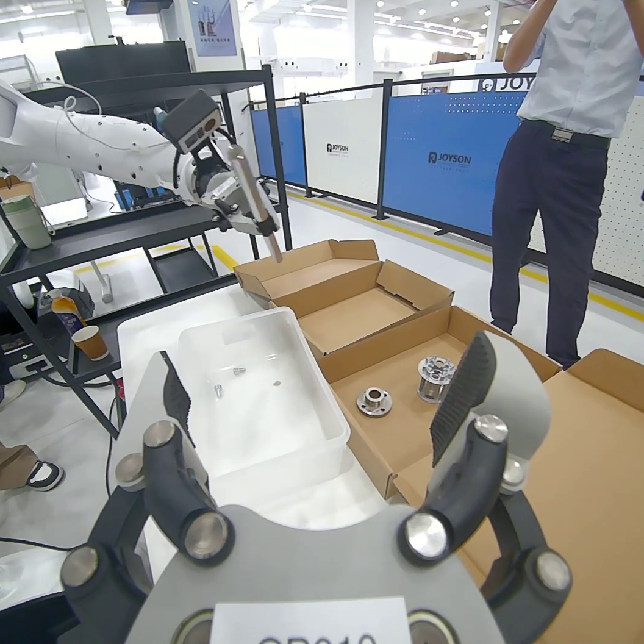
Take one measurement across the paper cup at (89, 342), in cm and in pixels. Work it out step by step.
Actual size: about 11.0 cm
Opposite edges: (82, 328), (98, 360)
Size in the image = sqrt((98 - 82)^2 + (360 - 328)^2) = 36 px
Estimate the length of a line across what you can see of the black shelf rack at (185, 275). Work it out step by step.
Actual size: about 51.6 cm
Opposite edges: (19, 324), (157, 205)
Size in the image = sqrt((157 - 19)^2 + (324 - 205)^2) = 182 px
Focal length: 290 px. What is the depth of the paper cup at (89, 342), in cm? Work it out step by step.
Depth = focal length * actual size / size in the image = 290 * 11.0 / 36 = 88.6 cm
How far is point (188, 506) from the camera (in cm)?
6.3
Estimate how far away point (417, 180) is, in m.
2.439
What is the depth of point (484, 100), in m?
1.816
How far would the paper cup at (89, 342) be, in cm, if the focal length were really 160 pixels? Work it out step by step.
Depth = focal length * actual size / size in the image = 160 * 11.0 / 36 = 48.9 cm
